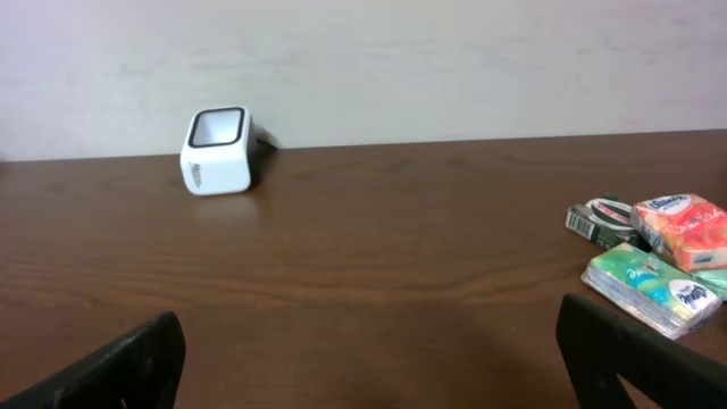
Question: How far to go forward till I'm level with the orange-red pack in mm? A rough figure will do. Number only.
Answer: 203

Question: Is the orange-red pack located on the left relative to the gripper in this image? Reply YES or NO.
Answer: NO

